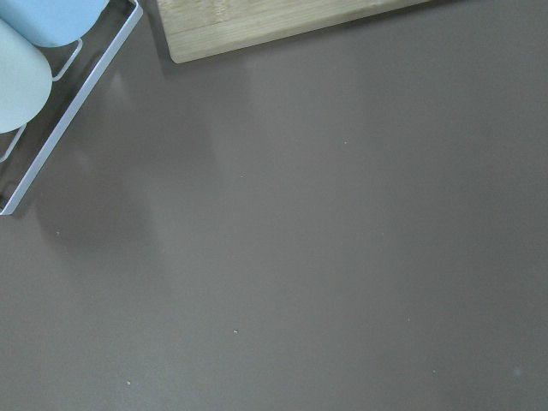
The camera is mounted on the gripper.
Along the camera's viewing axis, the point at x=342, y=156 is 37 cm out.
The z-distance from the camera to the point at x=205, y=105 is 36 cm.
The camera is separated from the point at x=205, y=199 by 37 cm.
